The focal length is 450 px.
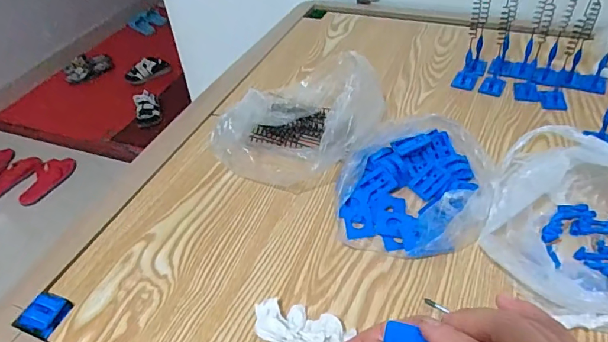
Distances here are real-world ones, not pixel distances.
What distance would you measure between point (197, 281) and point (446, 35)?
2.198 ft

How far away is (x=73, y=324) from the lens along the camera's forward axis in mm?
460

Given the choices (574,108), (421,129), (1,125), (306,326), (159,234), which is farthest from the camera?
(1,125)

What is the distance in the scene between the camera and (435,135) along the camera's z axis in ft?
1.95

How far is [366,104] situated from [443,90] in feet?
0.65

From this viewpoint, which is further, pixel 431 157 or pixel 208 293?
pixel 431 157

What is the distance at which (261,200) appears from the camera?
57.4cm

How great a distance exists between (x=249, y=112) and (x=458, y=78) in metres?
0.35

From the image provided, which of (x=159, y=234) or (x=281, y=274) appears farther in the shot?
(x=159, y=234)

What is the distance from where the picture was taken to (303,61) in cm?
82.9

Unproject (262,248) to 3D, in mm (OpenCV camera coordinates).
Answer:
(-48, 89, 516)

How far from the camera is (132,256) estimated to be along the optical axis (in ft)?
1.70

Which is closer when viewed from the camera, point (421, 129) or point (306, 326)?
point (306, 326)

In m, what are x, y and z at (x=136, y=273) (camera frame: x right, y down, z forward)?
(-0.187, 0.114, 0.501)

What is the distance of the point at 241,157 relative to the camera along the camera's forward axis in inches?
23.31

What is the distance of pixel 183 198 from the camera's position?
23.04 inches

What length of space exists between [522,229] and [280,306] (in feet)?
0.91

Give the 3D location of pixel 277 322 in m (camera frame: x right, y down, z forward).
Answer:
(-0.024, 0.141, 0.417)

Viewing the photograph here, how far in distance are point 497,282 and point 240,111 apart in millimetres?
369

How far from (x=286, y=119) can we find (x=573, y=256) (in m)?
0.40

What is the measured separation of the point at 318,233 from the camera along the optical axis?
528 millimetres

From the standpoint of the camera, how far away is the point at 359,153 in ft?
1.85

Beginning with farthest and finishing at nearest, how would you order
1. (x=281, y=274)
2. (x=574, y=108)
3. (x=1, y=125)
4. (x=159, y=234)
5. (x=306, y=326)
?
(x=1, y=125), (x=574, y=108), (x=159, y=234), (x=281, y=274), (x=306, y=326)
